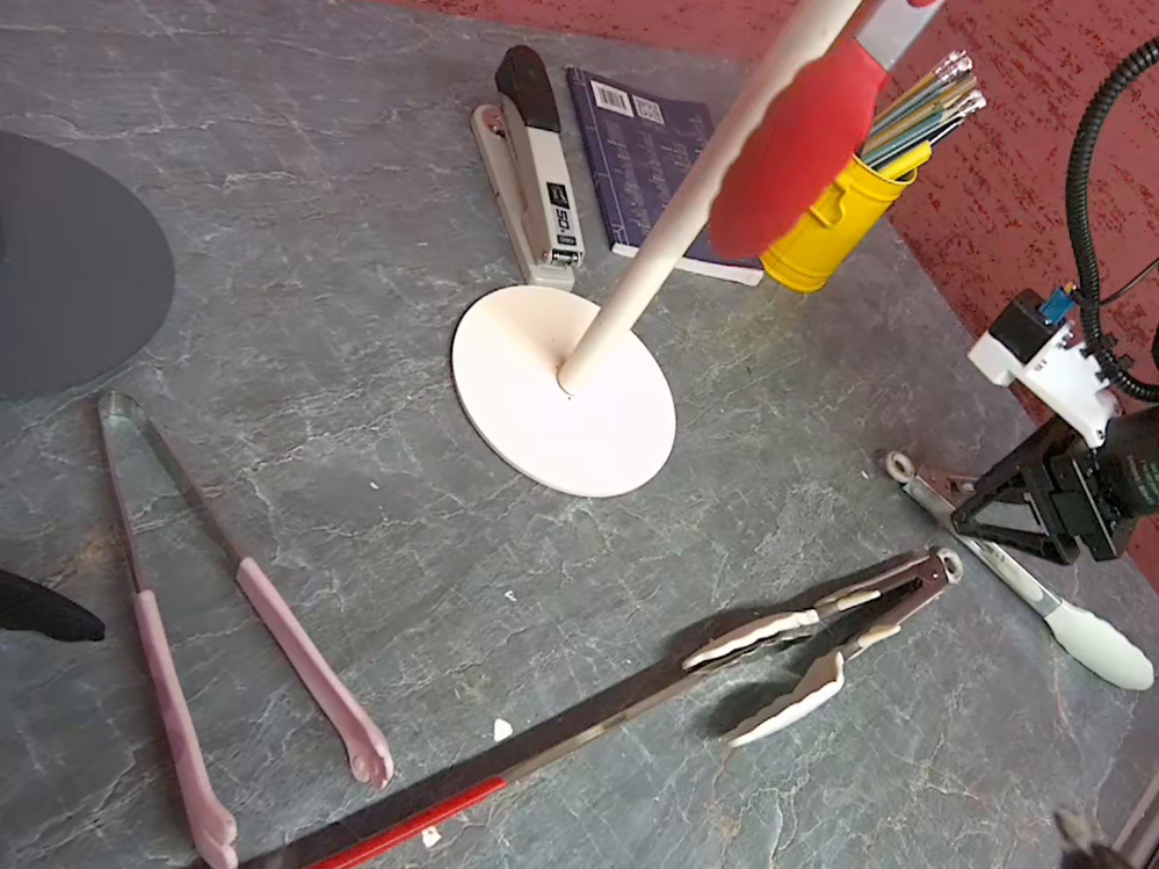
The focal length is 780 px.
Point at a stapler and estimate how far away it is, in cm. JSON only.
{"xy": [519, 127], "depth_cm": 49.6}
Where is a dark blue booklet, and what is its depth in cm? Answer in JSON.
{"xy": [643, 131], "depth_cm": 63.4}
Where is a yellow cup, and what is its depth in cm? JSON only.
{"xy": [837, 224], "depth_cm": 59.9}
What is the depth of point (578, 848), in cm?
33.1
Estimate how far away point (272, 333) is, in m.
0.38
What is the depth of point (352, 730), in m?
0.30
